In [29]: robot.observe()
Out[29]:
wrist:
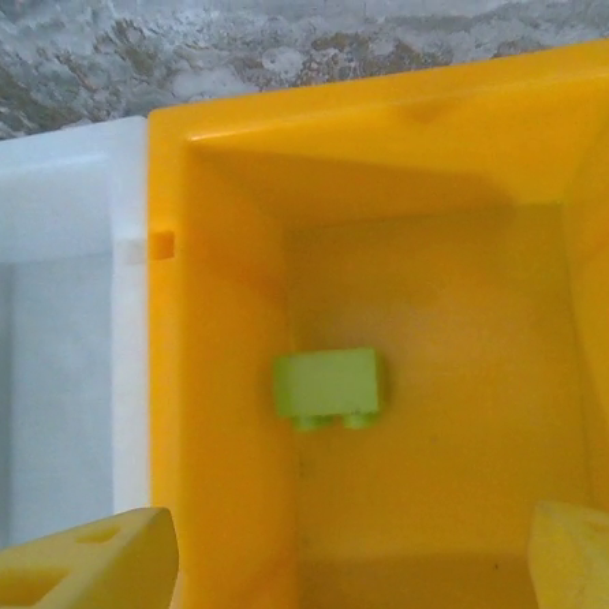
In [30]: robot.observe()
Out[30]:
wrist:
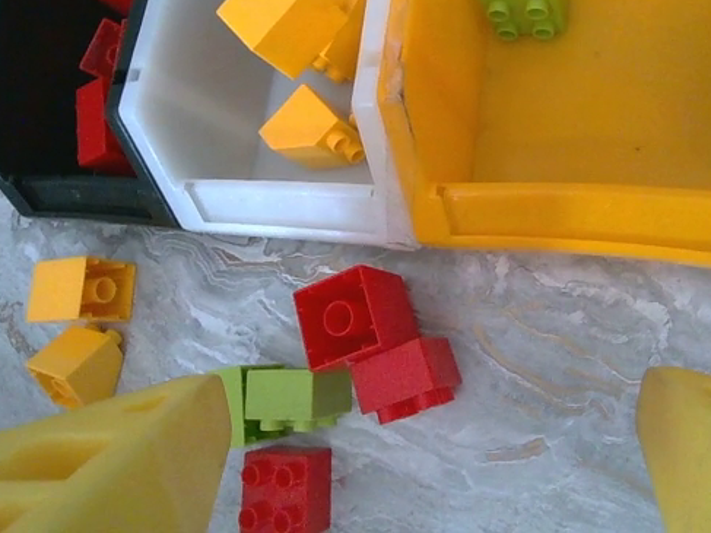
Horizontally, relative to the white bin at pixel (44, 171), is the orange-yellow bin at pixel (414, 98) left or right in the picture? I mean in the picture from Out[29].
Right
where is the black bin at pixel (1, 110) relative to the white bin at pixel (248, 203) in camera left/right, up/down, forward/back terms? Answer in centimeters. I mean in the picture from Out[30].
Left by 14.6 centimetres, up by 4.7 centimetres, forward by 5.1 centimetres
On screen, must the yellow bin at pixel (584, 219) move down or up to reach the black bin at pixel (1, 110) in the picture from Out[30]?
Up
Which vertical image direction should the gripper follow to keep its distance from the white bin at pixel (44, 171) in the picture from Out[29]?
Down
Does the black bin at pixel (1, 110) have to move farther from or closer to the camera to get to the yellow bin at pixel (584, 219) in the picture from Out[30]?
Closer
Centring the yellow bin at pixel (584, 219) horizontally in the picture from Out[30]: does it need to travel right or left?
Left
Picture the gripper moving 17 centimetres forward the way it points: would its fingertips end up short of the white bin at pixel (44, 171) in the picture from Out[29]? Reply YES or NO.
NO
